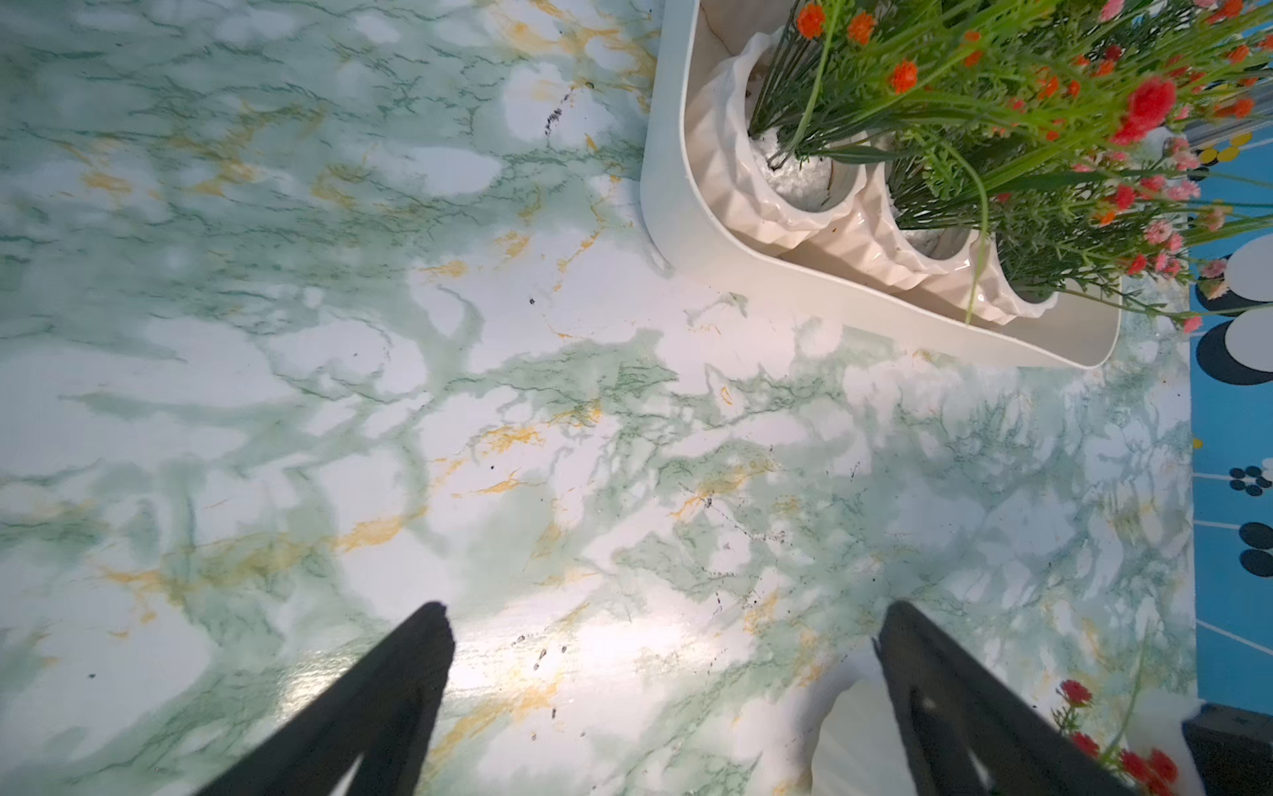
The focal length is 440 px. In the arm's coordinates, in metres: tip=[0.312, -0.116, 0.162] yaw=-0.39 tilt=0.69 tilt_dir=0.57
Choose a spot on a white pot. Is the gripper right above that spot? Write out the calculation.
White pot: pixel (771, 225)
Spot straight below the gripper: (533, 503)
Error right in the picture ≈ 0.094 m
Error up in the picture ≈ 0.125 m
Picture right, in the arm's axes = (cos(yaw), sin(yaw)) = (cos(-0.39), sin(-0.39)) = (0.925, -0.380)
Picture up, in the arm's axes = (-sin(yaw), cos(yaw)) = (0.380, 0.925)
Move = error right * picture right + error up * picture up = 0.094 * (0.925, -0.380) + 0.125 * (0.380, 0.925) = (0.134, 0.080) m
New position = tip + move = (0.312, -0.116) + (0.134, 0.080) = (0.446, -0.036) m
Distance to move = sqrt(0.134^2 + 0.080^2) = 0.156 m
Lined up (within 0.02 m)? 0.156 >= 0.02, so no
